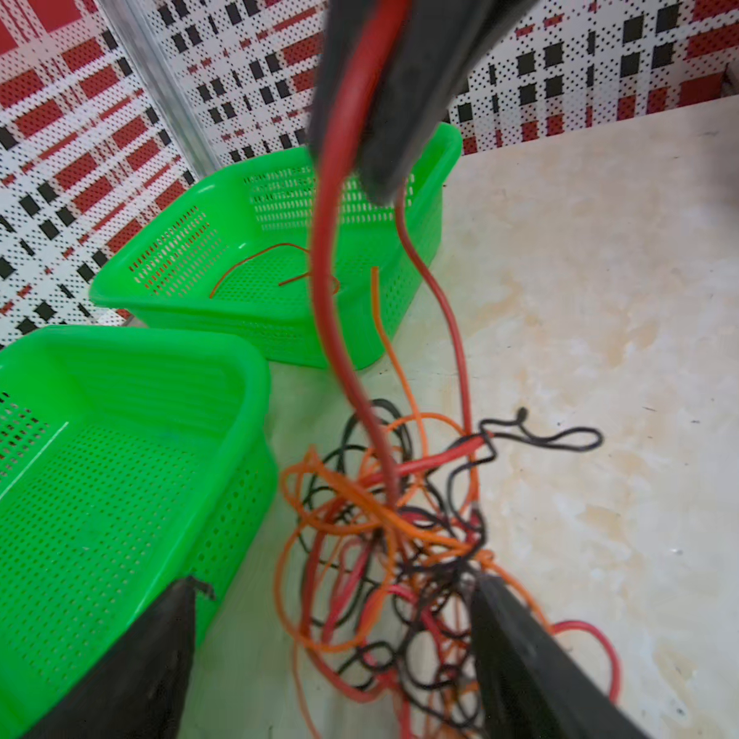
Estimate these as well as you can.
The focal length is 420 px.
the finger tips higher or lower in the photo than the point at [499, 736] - Higher.
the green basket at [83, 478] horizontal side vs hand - Left.
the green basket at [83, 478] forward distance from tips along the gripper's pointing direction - 0.246 m.
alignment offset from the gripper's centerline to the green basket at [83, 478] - 0.235 m to the left, then 0.182 m down.
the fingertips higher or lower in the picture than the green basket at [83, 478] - Lower.
